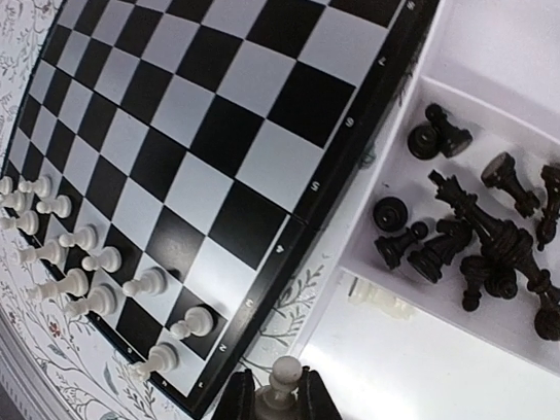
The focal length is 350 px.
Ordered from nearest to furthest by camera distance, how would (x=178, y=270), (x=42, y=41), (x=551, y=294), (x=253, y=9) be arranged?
(x=551, y=294), (x=253, y=9), (x=178, y=270), (x=42, y=41)

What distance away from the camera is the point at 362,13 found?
141mm

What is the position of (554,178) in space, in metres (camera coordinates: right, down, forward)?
(0.115, -0.013, 0.116)

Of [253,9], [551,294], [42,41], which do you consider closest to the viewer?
[551,294]

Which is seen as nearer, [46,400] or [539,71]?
[539,71]

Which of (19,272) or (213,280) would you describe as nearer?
(213,280)

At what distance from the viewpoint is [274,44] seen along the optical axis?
15.6 centimetres

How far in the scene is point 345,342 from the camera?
0.538 ft

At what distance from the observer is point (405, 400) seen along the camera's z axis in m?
0.153

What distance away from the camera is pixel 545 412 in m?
0.125

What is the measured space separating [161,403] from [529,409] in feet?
0.757

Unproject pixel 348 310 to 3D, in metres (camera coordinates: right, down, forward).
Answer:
(0.033, 0.048, 0.163)

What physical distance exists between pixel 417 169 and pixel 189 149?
0.111 meters

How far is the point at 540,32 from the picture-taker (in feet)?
0.398

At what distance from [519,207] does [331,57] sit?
0.348ft

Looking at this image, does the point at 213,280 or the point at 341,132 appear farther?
the point at 213,280

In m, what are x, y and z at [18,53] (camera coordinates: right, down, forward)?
(-0.279, -0.167, 0.276)

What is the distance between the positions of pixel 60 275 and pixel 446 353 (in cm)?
25.4

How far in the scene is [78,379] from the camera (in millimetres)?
248

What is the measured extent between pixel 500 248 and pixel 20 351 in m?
0.432

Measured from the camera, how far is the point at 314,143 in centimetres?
15.2

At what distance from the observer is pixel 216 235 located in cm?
17.1

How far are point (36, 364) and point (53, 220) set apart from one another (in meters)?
0.182
